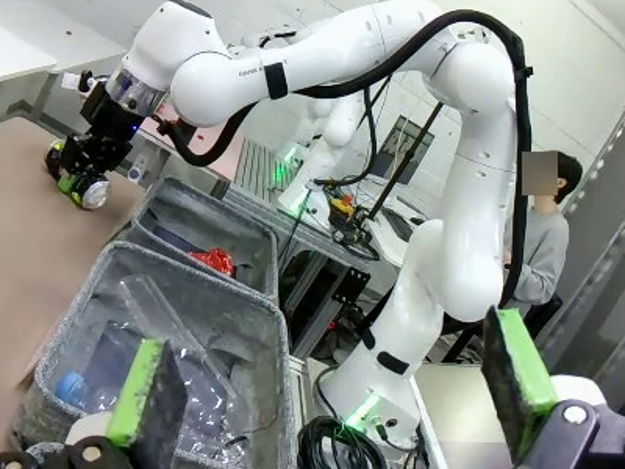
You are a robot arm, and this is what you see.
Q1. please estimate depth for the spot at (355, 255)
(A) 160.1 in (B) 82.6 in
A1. (B)

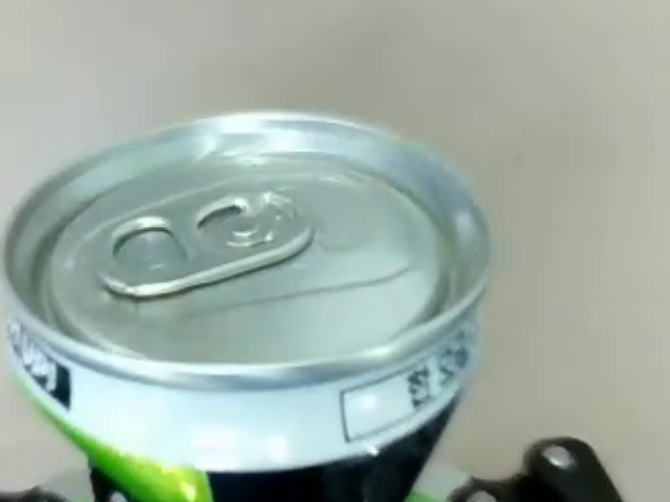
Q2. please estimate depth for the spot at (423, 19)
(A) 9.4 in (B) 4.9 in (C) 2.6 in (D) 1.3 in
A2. (A)

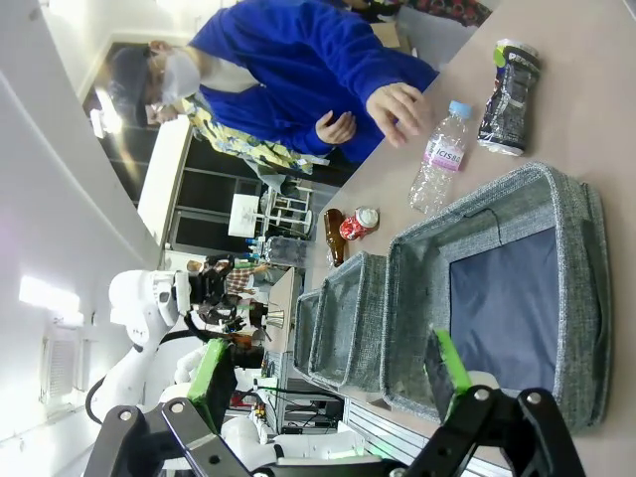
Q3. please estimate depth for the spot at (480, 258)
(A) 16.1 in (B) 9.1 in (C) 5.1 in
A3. (A)

